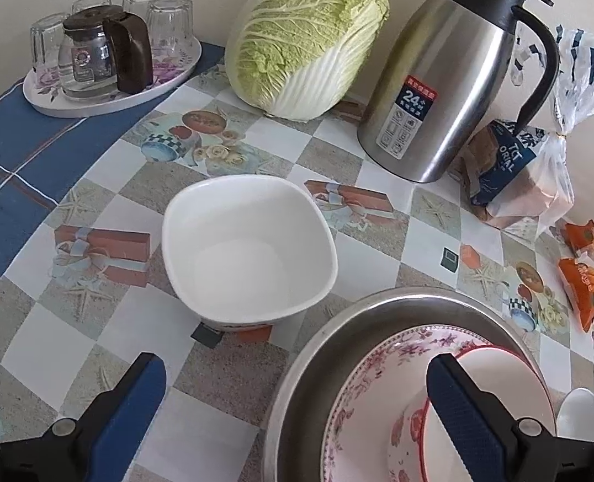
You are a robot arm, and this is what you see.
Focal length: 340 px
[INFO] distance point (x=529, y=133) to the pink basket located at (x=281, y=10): Pink basket not visible
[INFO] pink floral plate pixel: (x=351, y=435)
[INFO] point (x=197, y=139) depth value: 33.7 centimetres
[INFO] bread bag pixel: (x=521, y=176)
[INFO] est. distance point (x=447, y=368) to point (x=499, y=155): 33.4 centimetres
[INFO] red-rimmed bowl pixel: (x=511, y=375)
